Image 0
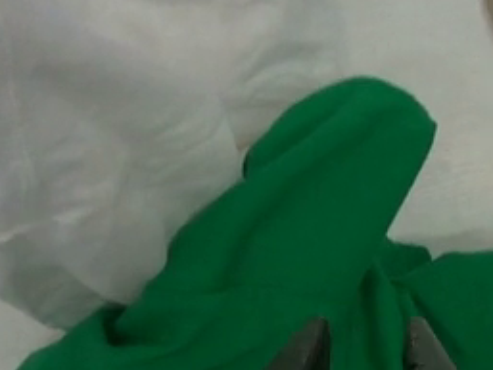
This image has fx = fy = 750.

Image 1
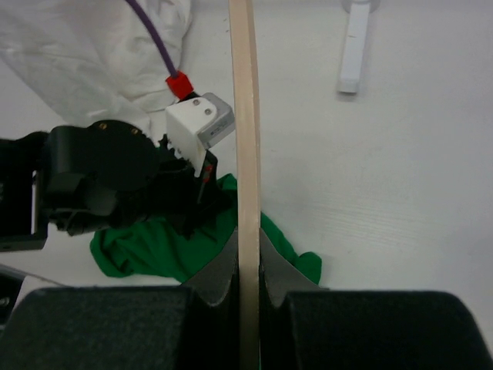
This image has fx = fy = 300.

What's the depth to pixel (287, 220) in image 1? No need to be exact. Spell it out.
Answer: forty-three centimetres
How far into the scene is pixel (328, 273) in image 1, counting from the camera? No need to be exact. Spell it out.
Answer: forty centimetres
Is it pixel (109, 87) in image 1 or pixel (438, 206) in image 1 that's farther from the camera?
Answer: pixel (109, 87) in image 1
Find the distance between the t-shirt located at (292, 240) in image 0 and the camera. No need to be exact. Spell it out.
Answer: twenty-nine centimetres
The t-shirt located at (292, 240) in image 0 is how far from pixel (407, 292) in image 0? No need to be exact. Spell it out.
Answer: eight centimetres
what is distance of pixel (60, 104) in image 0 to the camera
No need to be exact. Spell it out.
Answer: eighteen centimetres
